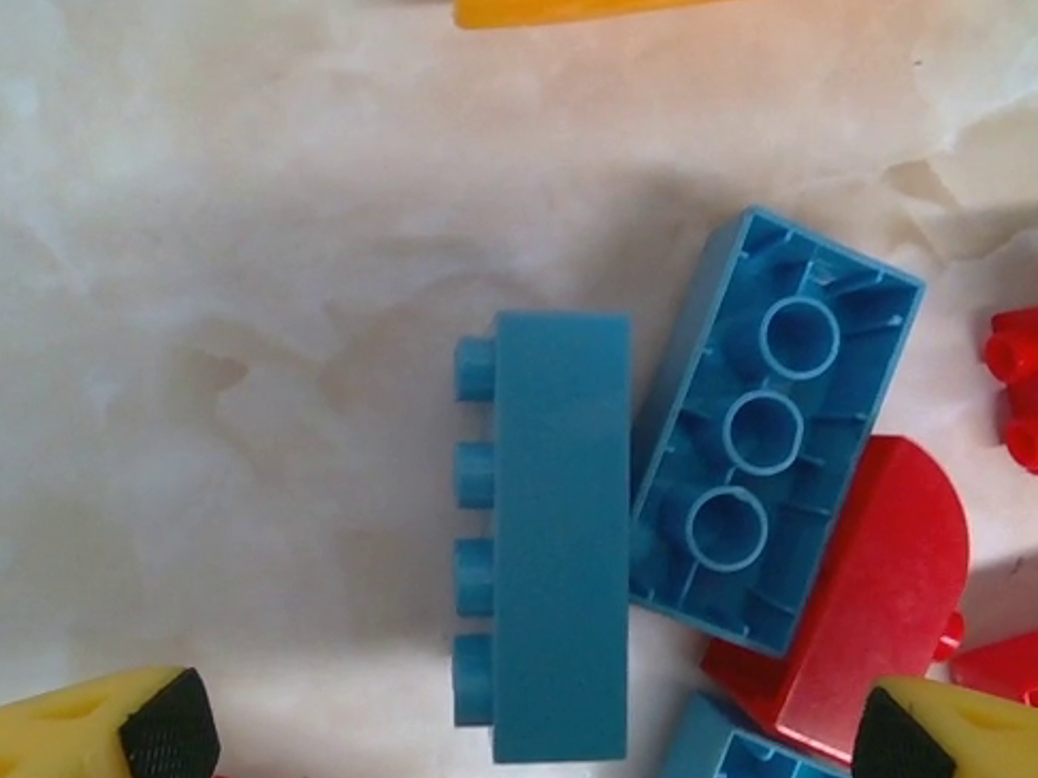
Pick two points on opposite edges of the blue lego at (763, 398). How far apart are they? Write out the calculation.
Actual size ≈ 6.4 cm
Opposite edges: (680, 619), (824, 239)
Size in pixels = √((824 − 680)² + (619 − 239)²) = 406 px
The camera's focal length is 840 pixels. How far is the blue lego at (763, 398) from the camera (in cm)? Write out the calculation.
Distance from the camera = focal length × actual size ÷ size in pixels = 840 × 6.4 ÷ 406 = 13.2 cm
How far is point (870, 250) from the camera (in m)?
0.155
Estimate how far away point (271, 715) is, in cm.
14.3
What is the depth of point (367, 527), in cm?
14.5
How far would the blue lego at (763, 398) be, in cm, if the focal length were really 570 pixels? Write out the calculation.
Distance from the camera = focal length × actual size ÷ size in pixels = 570 × 6.4 ÷ 406 = 9.0 cm
